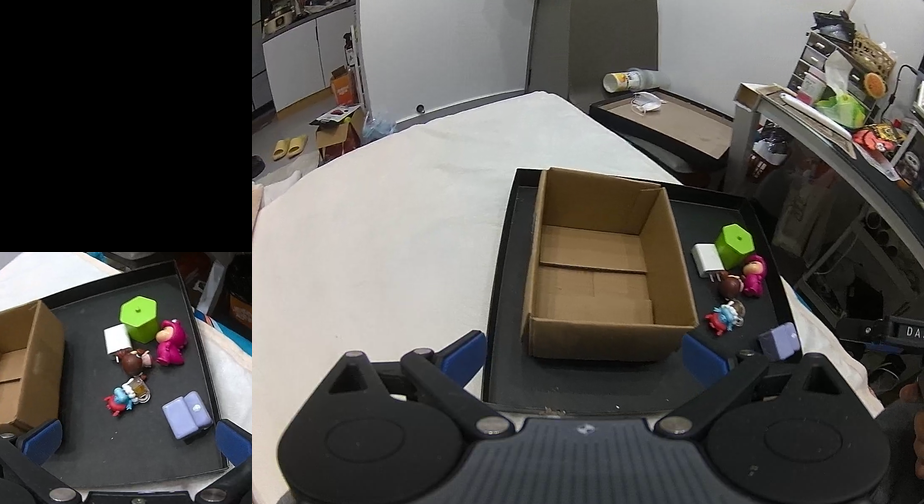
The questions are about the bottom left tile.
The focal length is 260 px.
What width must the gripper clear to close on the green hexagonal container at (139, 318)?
5.5 centimetres.

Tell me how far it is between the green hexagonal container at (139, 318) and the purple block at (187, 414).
15.9 centimetres.

